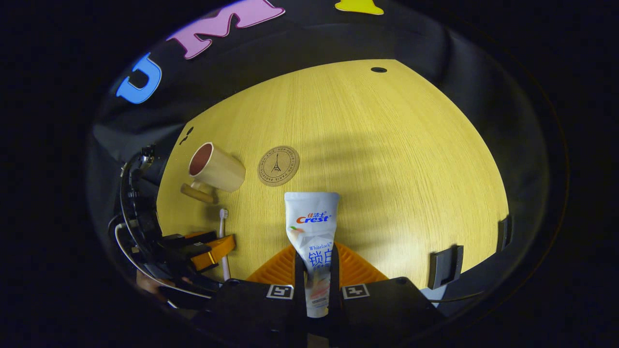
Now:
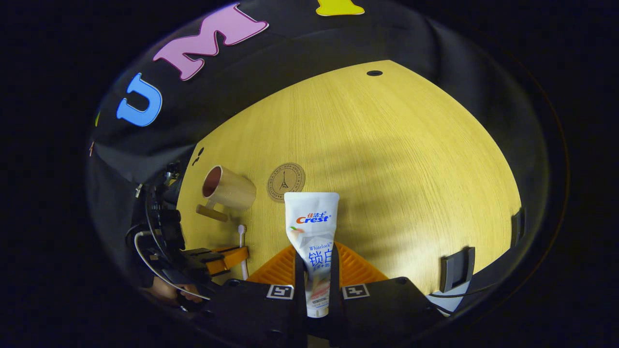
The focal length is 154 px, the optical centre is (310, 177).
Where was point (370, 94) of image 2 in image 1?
[373, 89]
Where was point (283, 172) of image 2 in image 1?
[276, 155]
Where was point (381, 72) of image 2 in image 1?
[385, 70]
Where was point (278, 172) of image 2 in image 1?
[271, 154]
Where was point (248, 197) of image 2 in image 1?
[236, 179]
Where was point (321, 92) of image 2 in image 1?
[323, 81]
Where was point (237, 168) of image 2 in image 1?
[227, 147]
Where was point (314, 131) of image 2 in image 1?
[312, 117]
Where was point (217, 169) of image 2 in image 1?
[208, 146]
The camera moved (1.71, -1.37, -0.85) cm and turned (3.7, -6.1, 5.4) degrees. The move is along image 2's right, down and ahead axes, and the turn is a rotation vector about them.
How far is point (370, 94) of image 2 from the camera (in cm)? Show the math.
Match in image 1: (373, 89)
Lens distortion: too large to triangulate
Depth by eye ≈ 32.9 cm
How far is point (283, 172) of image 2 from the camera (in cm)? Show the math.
Match in image 1: (276, 155)
Lens distortion: small
With the camera's turn undone = (276, 155) rotated by (-3.7, 6.1, -5.4) degrees = (292, 168)
Parallax in x = 292 − 283 = 9 px, too small to triangulate
Depth by eye ≈ 32.5 cm
